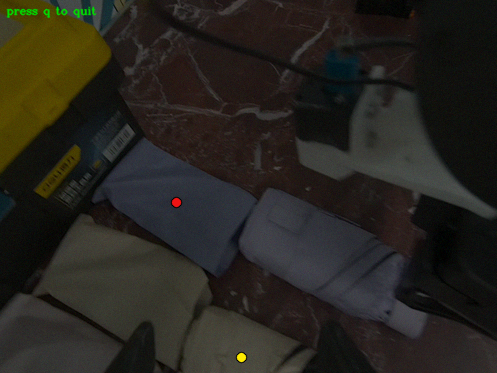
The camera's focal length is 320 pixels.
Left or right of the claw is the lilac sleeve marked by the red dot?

left

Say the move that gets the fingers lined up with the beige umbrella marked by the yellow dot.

right by 3 mm; down by 151 mm

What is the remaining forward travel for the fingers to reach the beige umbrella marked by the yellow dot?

88 mm

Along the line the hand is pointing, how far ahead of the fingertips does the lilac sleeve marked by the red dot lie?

215 mm

